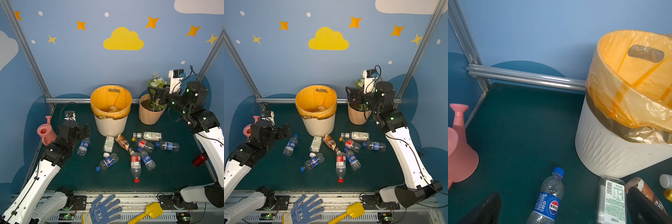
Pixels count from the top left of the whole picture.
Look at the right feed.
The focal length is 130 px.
Forward distance along the tool axis, fingertips to the blue-capped bottle at column 549, row 199? 129 mm.
How should I move — left/right, up/down — so the gripper aims at the blue-capped bottle at column 549, row 199? 24 mm to the left, then 193 mm down.
